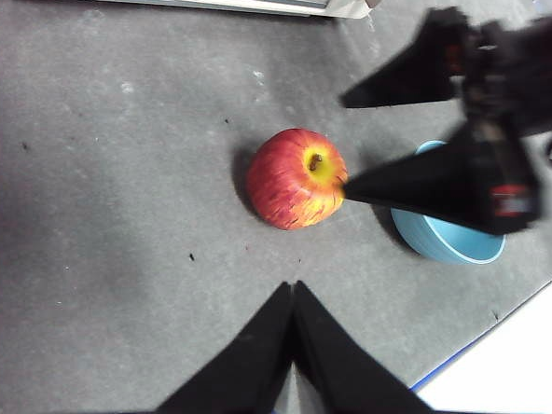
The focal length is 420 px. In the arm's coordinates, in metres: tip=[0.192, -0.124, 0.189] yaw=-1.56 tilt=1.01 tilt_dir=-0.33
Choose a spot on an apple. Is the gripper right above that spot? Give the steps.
Apple: pixel (297, 175)
Spot straight below the gripper: (156, 381)
Error right in the picture ~ 0.060 m
Error up in the picture ~ 0.127 m
Picture right, in the arm's axes = (cos(yaw), sin(yaw)) = (cos(-1.56), sin(-1.56)) = (0.011, -1.000)
Picture up, in the arm's axes = (-sin(yaw), cos(yaw)) = (1.000, 0.011)
Move = error right * picture right + error up * picture up = 0.060 * (0.011, -1.000) + 0.127 * (1.000, 0.011) = (0.128, -0.059) m
Goal = tip + move = (0.192, -0.124) + (0.128, -0.059) = (0.320, -0.183) m
Length of the move = sqrt(0.128**2 + (-0.059)**2) = 0.141 m
Lined up (within 0.02 m)? 0.141 >= 0.02, so no
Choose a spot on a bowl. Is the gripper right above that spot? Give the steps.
Bowl: pixel (440, 241)
Spot straight below the gripper: (156, 381)
Error right in the picture ~ 0.195 m
Error up in the picture ~ 0.110 m
Picture right, in the arm's axes = (cos(yaw), sin(yaw)) = (cos(-1.56), sin(-1.56)) = (0.011, -1.000)
Picture up, in the arm's axes = (-sin(yaw), cos(yaw)) = (1.000, 0.011)
Move = error right * picture right + error up * picture up = 0.195 * (0.011, -1.000) + 0.110 * (1.000, 0.011) = (0.112, -0.194) m
Goal = tip + move = (0.192, -0.124) + (0.112, -0.194) = (0.304, -0.318) m
Length of the move = sqrt(0.112**2 + (-0.194)**2) = 0.224 m
Lined up (within 0.02 m)? 0.224 >= 0.02, so no
